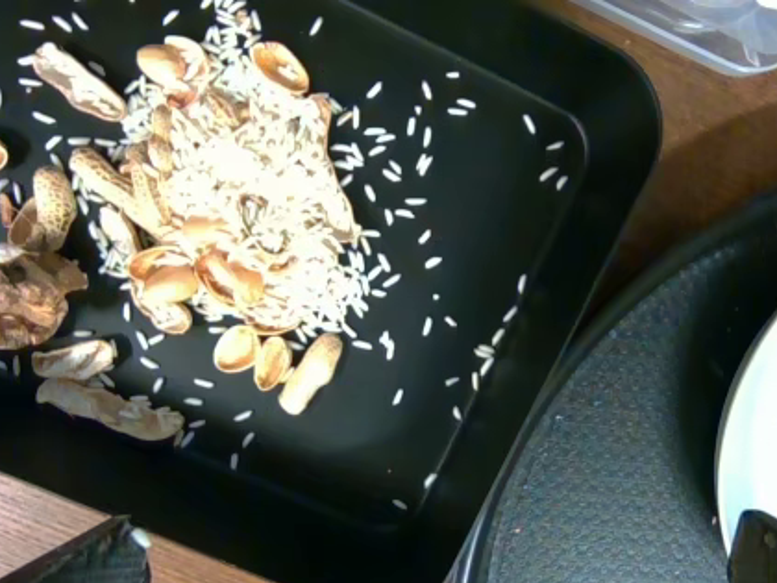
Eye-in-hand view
forward reach from fingertips to the black tray at (296, 517) - 9.6 centimetres
lateral correction for the black tray at (296, 517) - left
